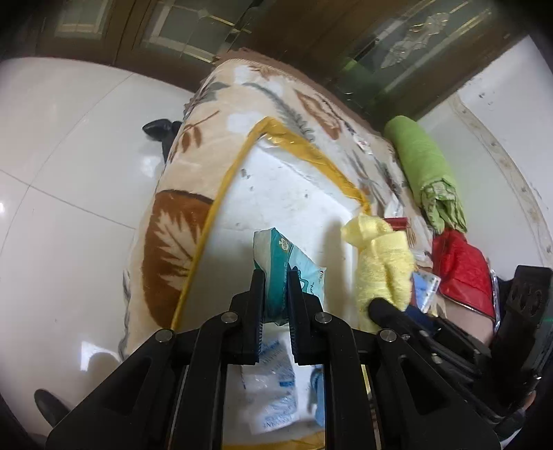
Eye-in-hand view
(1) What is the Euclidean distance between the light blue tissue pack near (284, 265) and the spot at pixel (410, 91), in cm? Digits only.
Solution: 126.9
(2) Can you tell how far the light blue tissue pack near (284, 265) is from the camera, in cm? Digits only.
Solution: 11.9
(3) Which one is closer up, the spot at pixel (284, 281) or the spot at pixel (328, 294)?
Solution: spot at pixel (284, 281)
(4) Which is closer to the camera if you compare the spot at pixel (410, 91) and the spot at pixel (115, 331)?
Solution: spot at pixel (115, 331)
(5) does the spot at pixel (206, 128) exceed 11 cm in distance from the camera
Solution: yes
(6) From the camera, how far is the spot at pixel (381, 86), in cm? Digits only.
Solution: 83.8
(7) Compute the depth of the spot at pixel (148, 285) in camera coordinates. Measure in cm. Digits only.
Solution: 14.3
